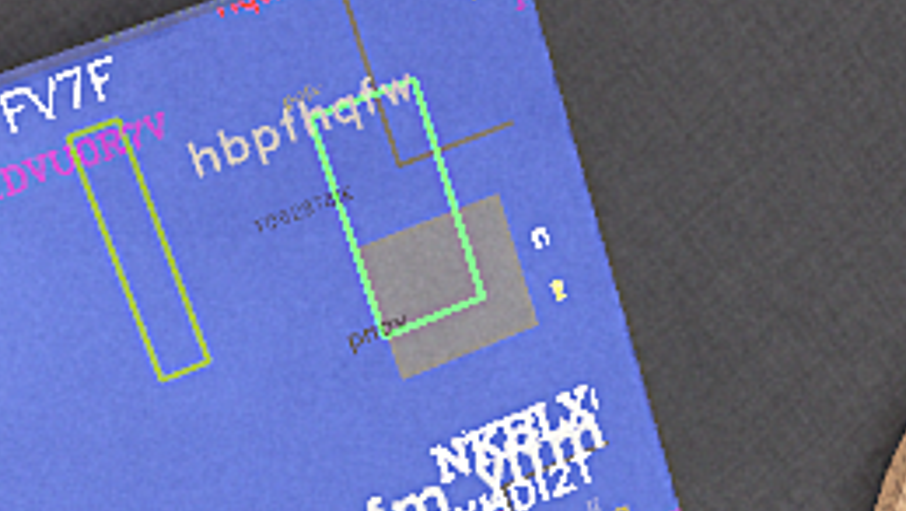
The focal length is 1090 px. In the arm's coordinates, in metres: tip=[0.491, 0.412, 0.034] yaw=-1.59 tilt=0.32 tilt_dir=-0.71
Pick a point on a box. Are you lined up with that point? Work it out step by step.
Box: pixel (138, 397)
Spot straight below the gripper: (264, 315)
Error right in the image ≈ -0.016 m
Error up in the image ≈ -0.008 m
Image right, in the arm's axes = (cos(yaw), sin(yaw)) = (cos(-1.59), sin(-1.59)) = (-0.019, -1.000)
Image up, in the arm's axes = (-sin(yaw), cos(yaw)) = (1.000, -0.019)
Move = error right × image right + error up × image up = -0.016 × (-0.019, -1.000) + (-0.008) × (1.000, -0.019) = (-0.008, 0.016) m
New position = tip + move = (0.491, 0.412) + (-0.008, 0.016) = (0.483, 0.428) m
Length of the move = √((-0.008)² + 0.016²) = 0.018 m
Lined up (within 0.02 m)? 0.018 < 0.02, so yes
